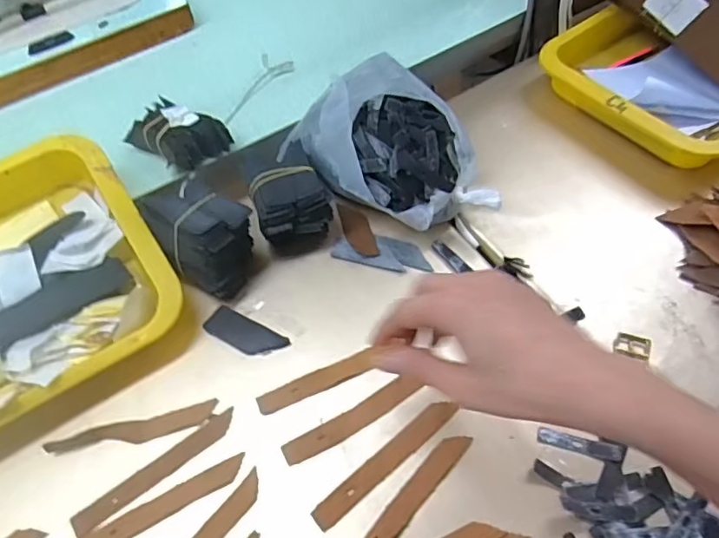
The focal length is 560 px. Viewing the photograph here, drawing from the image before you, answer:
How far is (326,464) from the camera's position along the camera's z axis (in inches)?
15.24

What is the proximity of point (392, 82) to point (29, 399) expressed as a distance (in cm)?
36.6

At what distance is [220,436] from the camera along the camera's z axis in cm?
40.5

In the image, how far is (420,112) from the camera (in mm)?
453

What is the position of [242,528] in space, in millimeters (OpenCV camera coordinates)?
(-78, 172, 369)

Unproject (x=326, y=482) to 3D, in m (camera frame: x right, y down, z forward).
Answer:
(-0.023, 0.146, 0.381)

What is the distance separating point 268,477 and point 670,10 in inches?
21.75

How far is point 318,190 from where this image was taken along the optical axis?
1.482ft

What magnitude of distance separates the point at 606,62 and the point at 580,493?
17.14 inches

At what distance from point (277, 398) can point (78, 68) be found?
412 mm

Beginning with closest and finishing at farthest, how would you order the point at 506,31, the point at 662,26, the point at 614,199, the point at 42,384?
1. the point at 42,384
2. the point at 614,199
3. the point at 662,26
4. the point at 506,31

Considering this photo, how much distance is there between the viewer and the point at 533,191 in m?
0.49

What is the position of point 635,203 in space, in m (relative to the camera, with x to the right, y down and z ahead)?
(0.240, -0.057, 0.483)

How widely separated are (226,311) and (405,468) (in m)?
0.19

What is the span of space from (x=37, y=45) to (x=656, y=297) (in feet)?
2.06

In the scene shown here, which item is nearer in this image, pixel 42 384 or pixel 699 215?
pixel 42 384

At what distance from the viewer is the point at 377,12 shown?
61.8 cm

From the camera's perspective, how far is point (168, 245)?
0.44m

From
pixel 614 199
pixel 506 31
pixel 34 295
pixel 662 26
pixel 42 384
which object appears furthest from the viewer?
pixel 506 31

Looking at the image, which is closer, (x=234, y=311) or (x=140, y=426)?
(x=140, y=426)

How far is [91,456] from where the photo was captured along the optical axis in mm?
398

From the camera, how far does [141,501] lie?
0.38 metres

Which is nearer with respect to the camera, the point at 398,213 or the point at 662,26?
the point at 398,213
